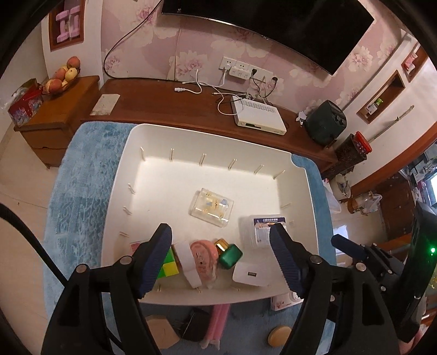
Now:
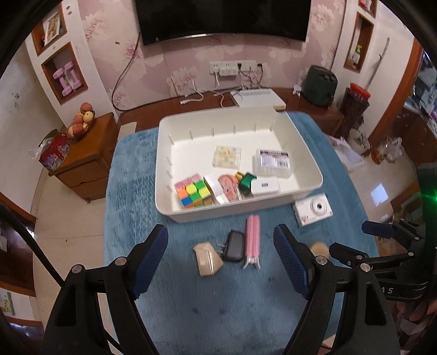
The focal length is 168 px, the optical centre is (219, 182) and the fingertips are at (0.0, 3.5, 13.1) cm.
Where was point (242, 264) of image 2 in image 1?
[200, 344]
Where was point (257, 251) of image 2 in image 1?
[220, 335]
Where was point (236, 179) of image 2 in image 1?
[215, 253]
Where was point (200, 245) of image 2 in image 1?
[154, 320]
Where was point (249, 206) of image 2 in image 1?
[223, 296]
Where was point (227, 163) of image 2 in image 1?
[209, 216]
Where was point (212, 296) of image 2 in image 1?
out of view
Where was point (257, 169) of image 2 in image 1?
[245, 236]
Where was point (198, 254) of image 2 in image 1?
[152, 329]
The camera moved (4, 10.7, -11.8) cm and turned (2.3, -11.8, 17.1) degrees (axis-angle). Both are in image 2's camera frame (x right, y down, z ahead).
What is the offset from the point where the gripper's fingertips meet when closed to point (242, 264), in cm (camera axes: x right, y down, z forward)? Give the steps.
In image 1: (200, 344)
Lens distortion: too large to triangulate
Depth by eye ≈ 28.8 cm
Right of the camera ≈ 4.3 cm
Down from the camera ≈ 15.5 cm
From the fingertips = (right, down, depth) - fingertips = (4.3, 15.5, 28.8) - (0.0, 3.5, 13.1) = (4.3, 12.0, 15.7) cm
Between the fingers? no
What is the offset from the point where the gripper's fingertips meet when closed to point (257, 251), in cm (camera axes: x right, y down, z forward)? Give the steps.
In image 1: (220, 335)
Lens distortion: too large to triangulate
Depth by eye ≈ 28.1 cm
Right of the camera ≈ 7.0 cm
Down from the camera ≈ 12.5 cm
From the fingertips = (right, down, depth) - fingertips = (7.0, 12.5, 28.1) - (0.0, 3.5, 13.1) = (7.0, 9.0, 15.0) cm
Between the fingers? no
